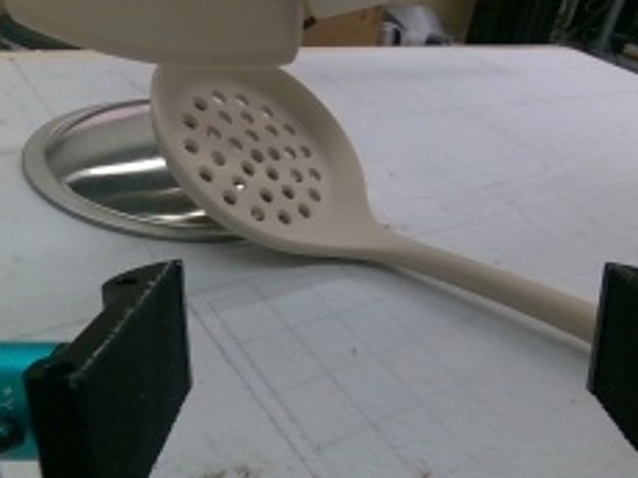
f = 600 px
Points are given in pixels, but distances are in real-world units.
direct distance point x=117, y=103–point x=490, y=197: 0.213 meters
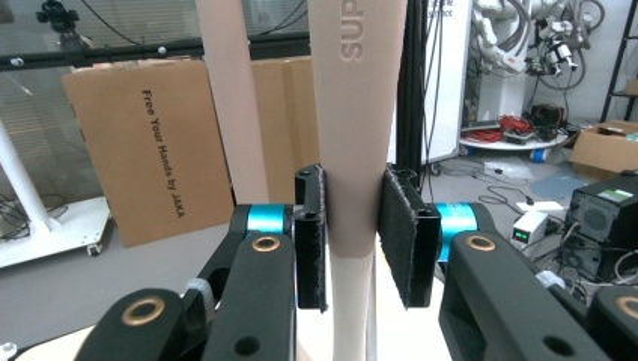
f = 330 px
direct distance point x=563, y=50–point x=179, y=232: 2.847 meters
